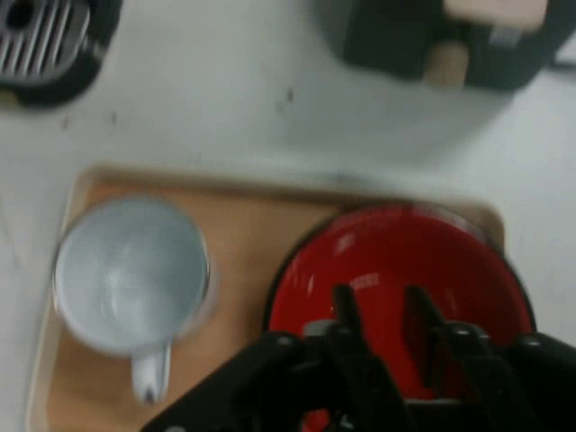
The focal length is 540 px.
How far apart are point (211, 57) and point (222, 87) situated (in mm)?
27

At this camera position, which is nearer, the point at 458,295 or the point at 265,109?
the point at 458,295

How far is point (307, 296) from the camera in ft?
1.156

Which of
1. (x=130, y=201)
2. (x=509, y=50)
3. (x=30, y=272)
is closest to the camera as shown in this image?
(x=130, y=201)

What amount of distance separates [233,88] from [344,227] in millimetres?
149

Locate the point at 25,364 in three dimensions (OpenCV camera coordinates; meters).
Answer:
(-0.180, 0.102, 0.377)

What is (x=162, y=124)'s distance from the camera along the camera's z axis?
1.349ft

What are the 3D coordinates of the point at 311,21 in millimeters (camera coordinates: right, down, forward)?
(18, -151, 425)

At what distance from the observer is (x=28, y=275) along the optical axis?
390 mm

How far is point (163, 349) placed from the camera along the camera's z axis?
1.082 ft

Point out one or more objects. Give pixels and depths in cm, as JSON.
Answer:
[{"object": "tray", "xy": [252, 229], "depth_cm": 39.2}, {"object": "mug", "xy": [130, 271], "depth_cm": 34.2}, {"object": "red bowl", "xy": [405, 256], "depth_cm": 35.9}]

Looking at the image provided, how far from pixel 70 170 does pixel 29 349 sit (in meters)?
0.130

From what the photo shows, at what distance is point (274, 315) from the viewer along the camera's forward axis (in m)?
0.335

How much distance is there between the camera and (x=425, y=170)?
1.315 ft

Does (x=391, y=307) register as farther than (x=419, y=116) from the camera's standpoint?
No

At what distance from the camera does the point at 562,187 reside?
1.304 feet

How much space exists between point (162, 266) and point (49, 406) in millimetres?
126

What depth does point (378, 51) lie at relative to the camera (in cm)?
37.9
